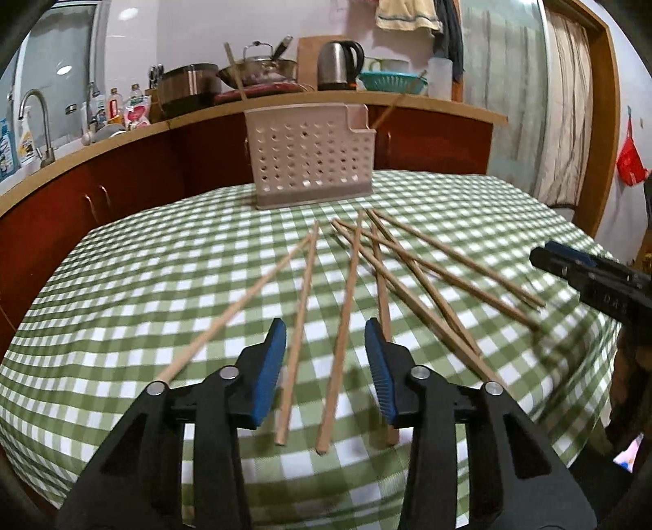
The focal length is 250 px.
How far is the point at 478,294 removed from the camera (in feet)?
0.615

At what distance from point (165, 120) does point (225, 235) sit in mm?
927

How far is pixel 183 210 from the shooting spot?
0.374m

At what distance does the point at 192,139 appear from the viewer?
70.3 cm

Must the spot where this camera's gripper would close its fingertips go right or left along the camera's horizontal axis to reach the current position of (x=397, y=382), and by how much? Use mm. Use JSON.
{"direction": "right", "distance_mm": 24}

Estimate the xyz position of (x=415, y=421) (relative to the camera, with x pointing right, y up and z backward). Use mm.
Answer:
(28, -49, -64)

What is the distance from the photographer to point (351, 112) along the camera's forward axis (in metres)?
0.347

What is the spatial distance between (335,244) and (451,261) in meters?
0.123

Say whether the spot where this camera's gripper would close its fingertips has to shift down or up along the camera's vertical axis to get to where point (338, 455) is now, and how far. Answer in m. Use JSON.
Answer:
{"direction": "down", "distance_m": 0.062}

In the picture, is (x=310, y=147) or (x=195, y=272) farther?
(x=310, y=147)

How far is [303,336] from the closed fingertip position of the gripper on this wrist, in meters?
0.042

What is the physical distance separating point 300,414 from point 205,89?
3.672 feet

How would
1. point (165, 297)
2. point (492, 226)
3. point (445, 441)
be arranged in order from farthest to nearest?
point (492, 226), point (165, 297), point (445, 441)

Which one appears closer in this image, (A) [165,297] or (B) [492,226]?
(A) [165,297]

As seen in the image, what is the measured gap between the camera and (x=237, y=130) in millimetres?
677

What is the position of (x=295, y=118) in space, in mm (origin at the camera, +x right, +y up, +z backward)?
(-40, 186, -283)

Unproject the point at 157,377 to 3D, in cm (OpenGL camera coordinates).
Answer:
(-11.6, -7.9, -13.1)

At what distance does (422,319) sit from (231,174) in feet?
2.590

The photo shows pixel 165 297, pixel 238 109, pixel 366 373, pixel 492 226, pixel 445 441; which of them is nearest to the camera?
pixel 445 441

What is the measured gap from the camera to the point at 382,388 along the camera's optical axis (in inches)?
3.21

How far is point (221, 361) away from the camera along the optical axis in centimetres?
14.8

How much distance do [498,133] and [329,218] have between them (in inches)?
62.47

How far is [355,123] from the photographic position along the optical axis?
1.161ft

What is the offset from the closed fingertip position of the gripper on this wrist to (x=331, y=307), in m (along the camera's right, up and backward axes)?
(0.004, 0.001, -0.058)

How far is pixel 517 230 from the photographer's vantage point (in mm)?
292

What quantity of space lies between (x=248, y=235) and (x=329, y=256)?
10.8cm

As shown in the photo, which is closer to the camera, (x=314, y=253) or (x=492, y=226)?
(x=314, y=253)
